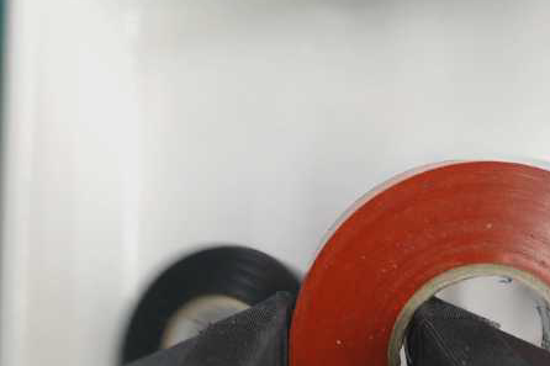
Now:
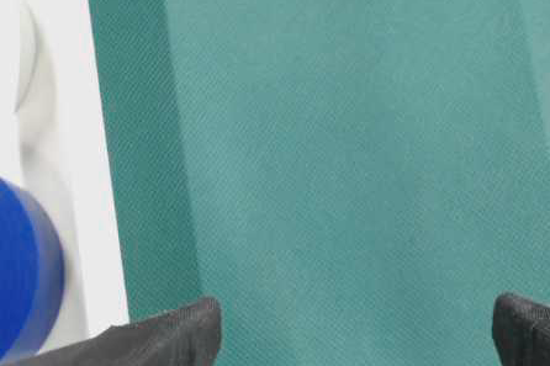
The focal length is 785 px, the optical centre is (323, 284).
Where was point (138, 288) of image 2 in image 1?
out of view
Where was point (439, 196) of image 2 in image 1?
out of view
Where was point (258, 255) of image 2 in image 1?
out of view
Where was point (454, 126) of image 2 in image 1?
out of view
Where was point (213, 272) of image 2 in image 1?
out of view
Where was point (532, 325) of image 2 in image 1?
on the gripper
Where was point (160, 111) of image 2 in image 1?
out of view
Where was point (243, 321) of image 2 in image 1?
out of view
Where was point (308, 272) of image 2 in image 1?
out of view
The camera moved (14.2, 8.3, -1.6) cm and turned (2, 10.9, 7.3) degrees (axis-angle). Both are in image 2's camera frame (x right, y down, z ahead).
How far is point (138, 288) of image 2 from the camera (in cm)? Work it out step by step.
Match in image 1: out of view, so can't triangulate
Depth ≈ 24.5 cm
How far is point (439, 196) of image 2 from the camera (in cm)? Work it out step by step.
Match in image 1: out of view, so can't triangulate
Depth ≈ 24.3 cm
